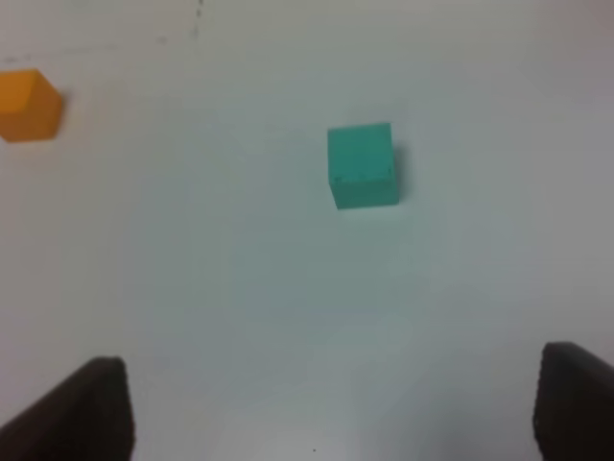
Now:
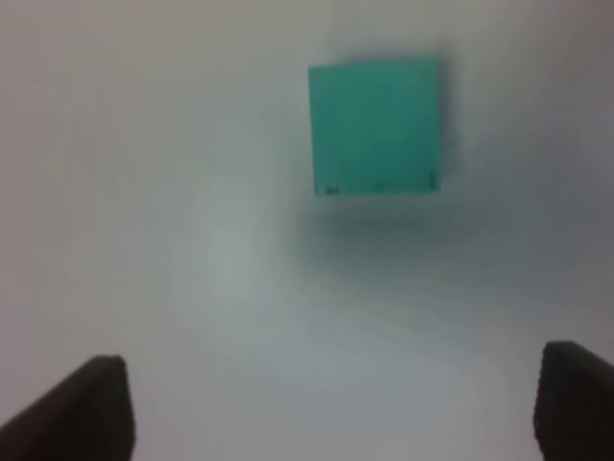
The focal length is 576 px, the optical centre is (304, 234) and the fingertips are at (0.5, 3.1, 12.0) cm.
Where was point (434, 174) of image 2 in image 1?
[392, 168]
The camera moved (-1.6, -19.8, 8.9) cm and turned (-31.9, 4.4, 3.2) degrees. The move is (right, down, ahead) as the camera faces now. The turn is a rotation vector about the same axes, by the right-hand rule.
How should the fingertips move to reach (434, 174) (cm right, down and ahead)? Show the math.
Match in image 1: (392, 168)
Lens distortion: small
Corrected for the turn = (392, 168) rotated by (31.9, -4.4, -3.2) degrees = (348, -226)
Shift in y = -226 - 174 = -400 px
Pixels from centre = -226 - 234 = -460 px
Depth = (focal length * move down - pixels from centre * move ahead) / shift = (576 * (-19.8) - (-460) * 8.9) / (-400) = (-11404.8 - (-4094)) / (-400) = -7310.8 / (-400) = 18.3 cm
Right of the camera = (x - centre x) * depth / focal length = (434 - 304) * 18.3 / 576 = 4.1 cm
Down from the camera = (y - centre y) * depth / focal length = (174 - 234) * 18.3 / 576 = -1.9 cm
Offset = (right, down, depth) - fingertips = (4.1, -1.9, 18.3) - (0.5, 3.1, 12.0) = (3.6, -5.0, 6.3) cm
Between the fingers? no
